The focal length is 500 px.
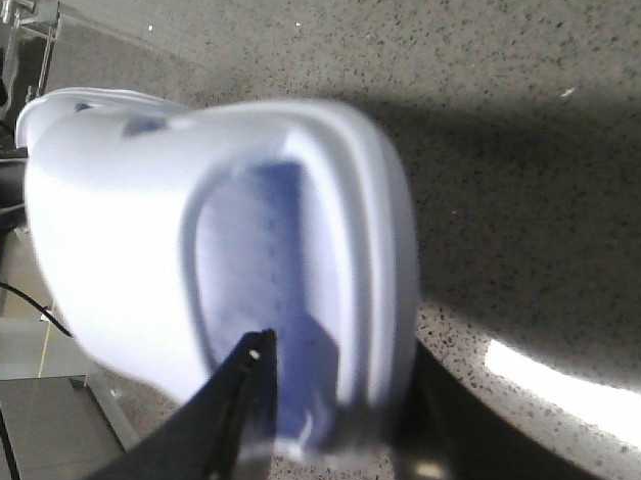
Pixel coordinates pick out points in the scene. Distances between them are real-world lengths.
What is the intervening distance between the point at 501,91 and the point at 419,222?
0.07 metres

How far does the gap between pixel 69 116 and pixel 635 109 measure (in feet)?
0.72

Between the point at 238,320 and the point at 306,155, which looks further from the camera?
the point at 238,320

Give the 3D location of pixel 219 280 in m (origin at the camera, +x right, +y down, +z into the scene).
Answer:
(-0.028, 0.011, 0.139)

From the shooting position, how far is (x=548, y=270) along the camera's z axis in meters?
0.22

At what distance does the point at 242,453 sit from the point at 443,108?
22.6 cm

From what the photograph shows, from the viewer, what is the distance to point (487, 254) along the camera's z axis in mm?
237

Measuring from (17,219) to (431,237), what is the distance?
237 mm

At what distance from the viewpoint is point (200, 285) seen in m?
0.14

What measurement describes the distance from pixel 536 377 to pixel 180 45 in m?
0.47

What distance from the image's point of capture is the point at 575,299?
0.677 feet

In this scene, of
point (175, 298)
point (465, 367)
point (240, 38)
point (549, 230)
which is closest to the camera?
point (175, 298)

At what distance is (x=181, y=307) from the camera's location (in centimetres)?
12.8

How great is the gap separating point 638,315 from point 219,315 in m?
0.15

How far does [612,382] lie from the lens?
0.19m

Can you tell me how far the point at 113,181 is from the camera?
0.14 meters

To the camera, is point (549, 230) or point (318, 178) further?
point (549, 230)

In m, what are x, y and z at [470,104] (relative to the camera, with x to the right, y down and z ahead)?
(0.076, -0.068, 0.254)

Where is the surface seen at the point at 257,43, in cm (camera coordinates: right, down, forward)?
(-5.2, -16.2, 41.3)

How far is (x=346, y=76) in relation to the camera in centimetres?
32.7

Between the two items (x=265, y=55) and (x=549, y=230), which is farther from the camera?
(x=265, y=55)

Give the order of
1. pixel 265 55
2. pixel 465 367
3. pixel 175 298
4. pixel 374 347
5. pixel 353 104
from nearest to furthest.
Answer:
pixel 374 347 → pixel 175 298 → pixel 465 367 → pixel 353 104 → pixel 265 55

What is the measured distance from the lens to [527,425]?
0.705ft
